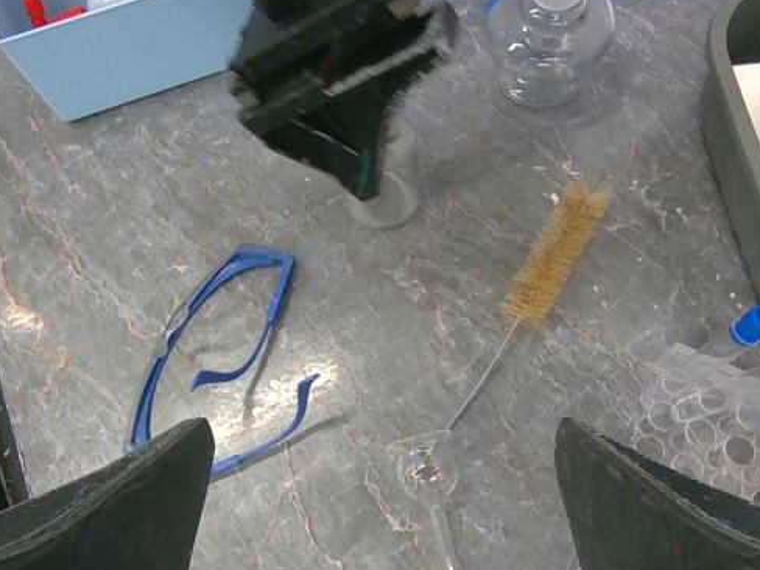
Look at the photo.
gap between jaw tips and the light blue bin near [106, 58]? 355 mm.
